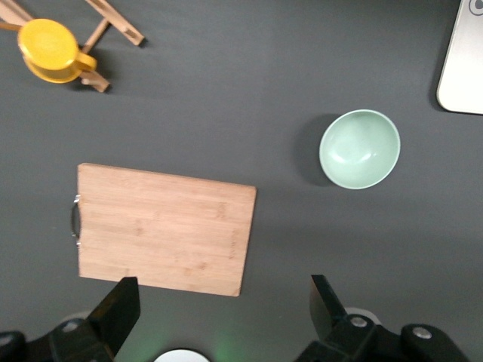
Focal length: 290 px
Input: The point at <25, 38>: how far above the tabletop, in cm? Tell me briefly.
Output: It's 11.3 cm up.
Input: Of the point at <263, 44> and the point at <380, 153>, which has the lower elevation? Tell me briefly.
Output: The point at <263, 44> is lower.
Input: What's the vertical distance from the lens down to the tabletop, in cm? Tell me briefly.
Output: It's 53.6 cm up.
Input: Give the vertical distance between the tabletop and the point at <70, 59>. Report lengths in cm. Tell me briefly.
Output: It's 9.3 cm up.
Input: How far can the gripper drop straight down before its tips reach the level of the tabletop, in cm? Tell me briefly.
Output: The tips are 39.4 cm up.
